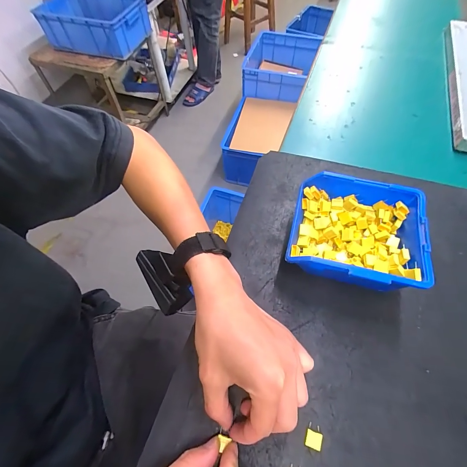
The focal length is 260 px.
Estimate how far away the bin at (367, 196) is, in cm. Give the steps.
Endpoints: (288, 239), (430, 238)
Real size ≈ 16.5 cm
Size in pixels = √((430 - 288)² + (239 - 238)²) = 142 px
Distance = focal length × real size / size in pixels = 260 × 16.5 / 142 = 30.2 cm
